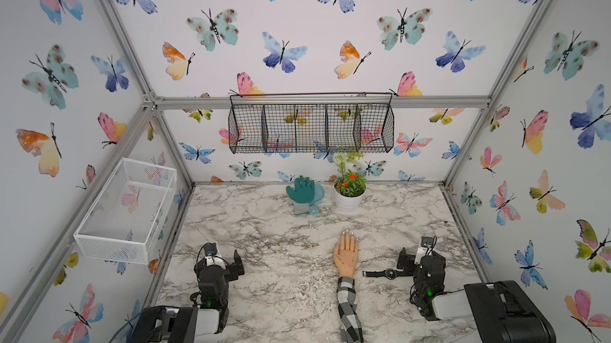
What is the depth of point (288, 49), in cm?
84.4
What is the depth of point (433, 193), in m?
1.208
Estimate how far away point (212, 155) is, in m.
1.159
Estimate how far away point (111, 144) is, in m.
0.795
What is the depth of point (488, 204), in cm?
100.0
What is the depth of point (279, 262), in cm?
98.9
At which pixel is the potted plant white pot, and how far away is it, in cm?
(349, 189), 102.7 cm
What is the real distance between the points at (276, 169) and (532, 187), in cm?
91.2
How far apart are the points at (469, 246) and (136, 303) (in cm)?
122.9
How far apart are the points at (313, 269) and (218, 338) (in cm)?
37.1
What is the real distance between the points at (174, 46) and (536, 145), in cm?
111.9
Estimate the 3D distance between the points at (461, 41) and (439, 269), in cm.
69.0
